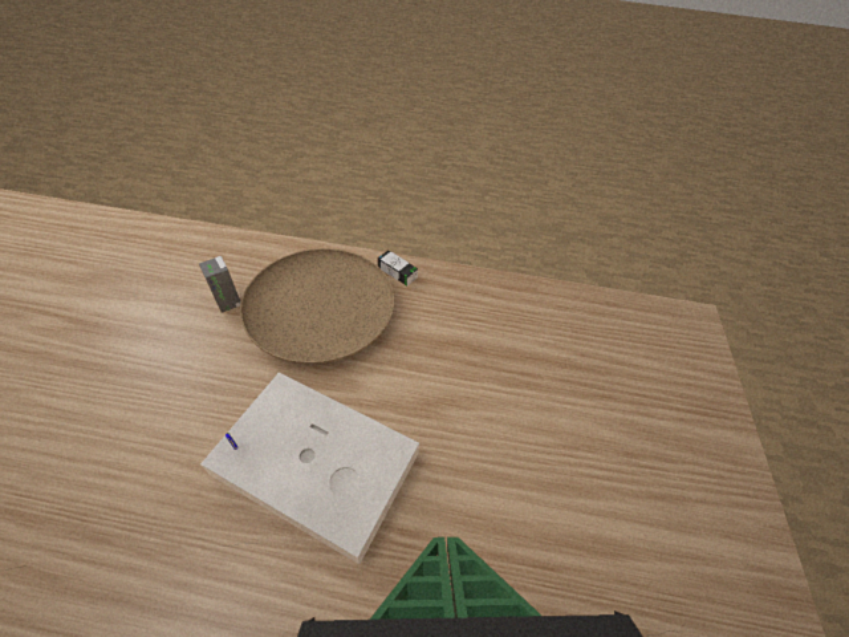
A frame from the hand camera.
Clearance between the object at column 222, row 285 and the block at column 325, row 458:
13.5 centimetres
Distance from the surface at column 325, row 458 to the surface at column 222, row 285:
24.8 centimetres
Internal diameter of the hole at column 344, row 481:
2.7 centimetres
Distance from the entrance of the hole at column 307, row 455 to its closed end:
0.6 centimetres
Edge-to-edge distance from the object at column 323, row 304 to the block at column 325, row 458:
2.1 centimetres
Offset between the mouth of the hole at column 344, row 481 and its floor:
0.4 centimetres
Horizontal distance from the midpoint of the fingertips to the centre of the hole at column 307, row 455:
16.2 centimetres
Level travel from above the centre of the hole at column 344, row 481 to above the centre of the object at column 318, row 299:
23.2 centimetres
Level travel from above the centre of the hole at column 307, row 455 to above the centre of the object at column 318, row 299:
20.2 centimetres
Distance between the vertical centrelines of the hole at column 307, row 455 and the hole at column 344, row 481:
4.4 centimetres
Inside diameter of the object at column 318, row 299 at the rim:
18.2 centimetres
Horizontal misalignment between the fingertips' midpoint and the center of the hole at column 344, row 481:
12.0 centimetres
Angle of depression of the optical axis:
51 degrees
